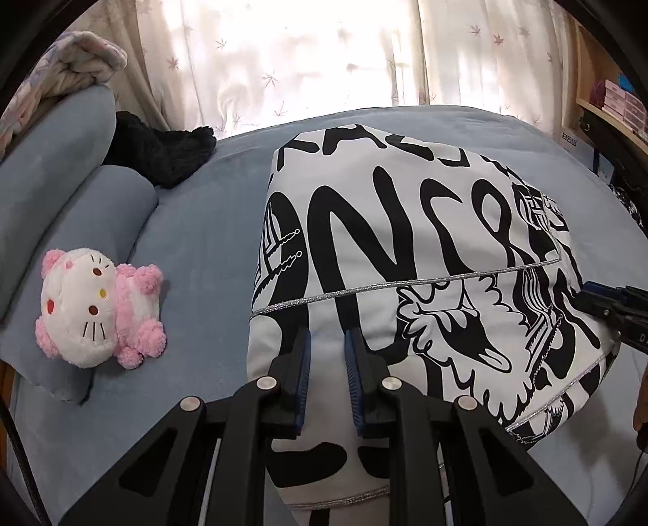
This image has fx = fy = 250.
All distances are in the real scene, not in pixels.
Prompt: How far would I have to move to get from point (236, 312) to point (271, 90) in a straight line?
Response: 80.3 centimeters.

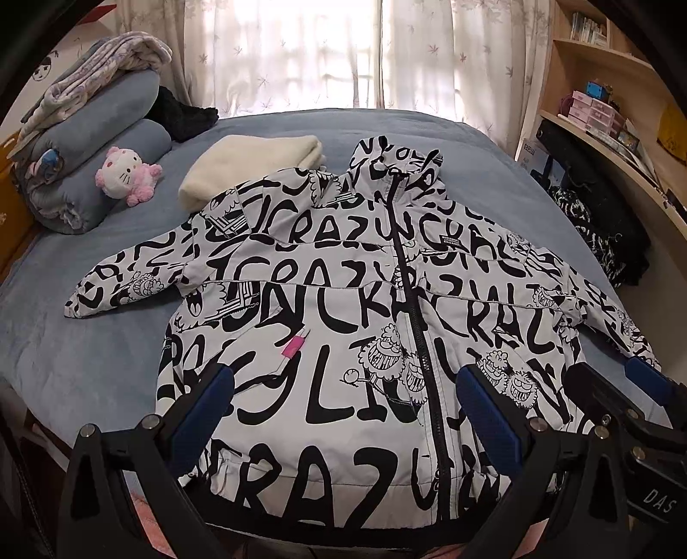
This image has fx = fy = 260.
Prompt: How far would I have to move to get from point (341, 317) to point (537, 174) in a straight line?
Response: 130.7 centimeters.

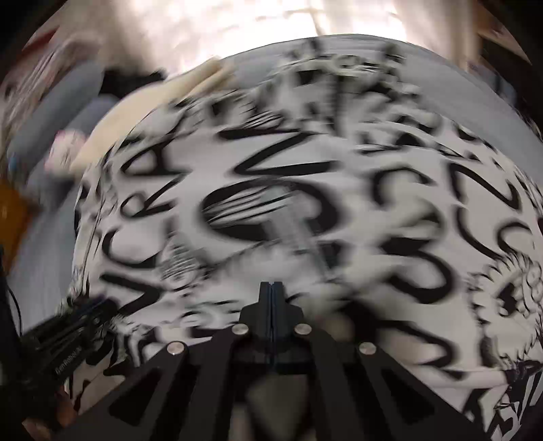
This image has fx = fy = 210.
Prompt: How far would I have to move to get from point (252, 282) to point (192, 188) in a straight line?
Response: 11.1 centimeters.

